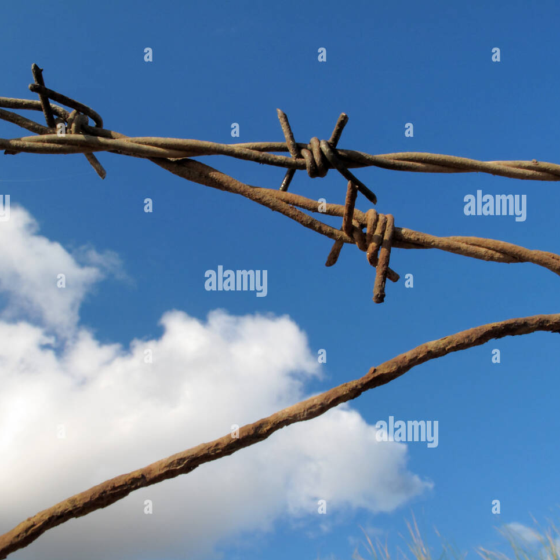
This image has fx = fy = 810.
[request] For a two-finger grasp, how wide is the wire knot at (368, 241)? Reply in plain English.
[reply] Somewhere near 2.3cm.
[request] I'd like the real length of the wire knot at (368, 241), please. Reply in plain English.
[reply] It comes to about 3.8cm.
[request] what is distance of the wire knot at (368, 241) to the camera
Reply in plain English.
[reply] Roughly 25.3cm.
